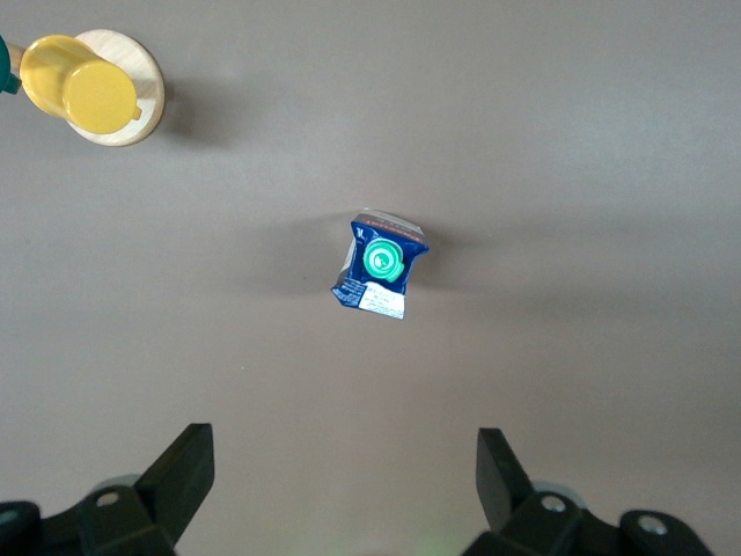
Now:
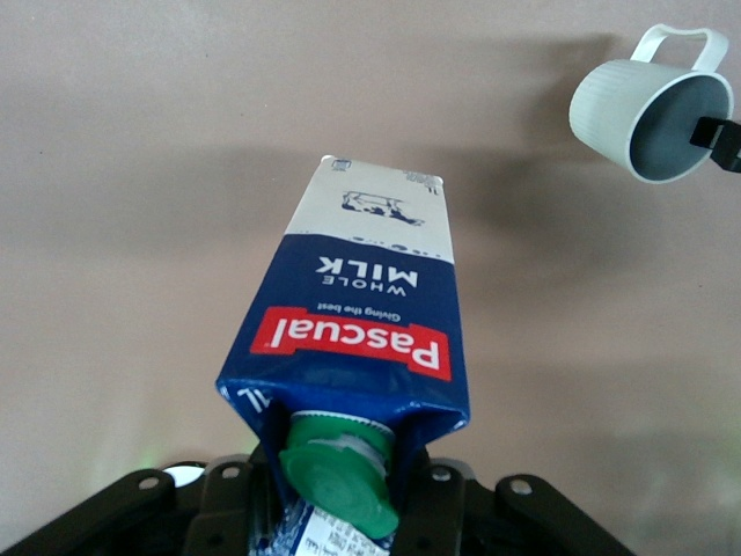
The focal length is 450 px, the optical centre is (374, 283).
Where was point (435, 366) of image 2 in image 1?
moved
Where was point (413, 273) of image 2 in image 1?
moved
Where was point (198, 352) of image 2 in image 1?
[403, 450]
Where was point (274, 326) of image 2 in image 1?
moved
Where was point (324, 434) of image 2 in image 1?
moved
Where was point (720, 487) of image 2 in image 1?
out of view
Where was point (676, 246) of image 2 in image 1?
out of view
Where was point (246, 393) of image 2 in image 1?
moved
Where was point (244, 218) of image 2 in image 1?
[462, 325]
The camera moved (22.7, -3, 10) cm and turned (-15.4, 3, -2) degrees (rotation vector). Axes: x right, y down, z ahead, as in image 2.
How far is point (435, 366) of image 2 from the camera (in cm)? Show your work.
Same point in image 1: it moved, so can't triangulate
Estimated depth ≈ 11.2 cm
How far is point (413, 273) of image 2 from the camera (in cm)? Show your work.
Same point in image 1: it moved, so can't triangulate
Estimated depth ≈ 14.2 cm
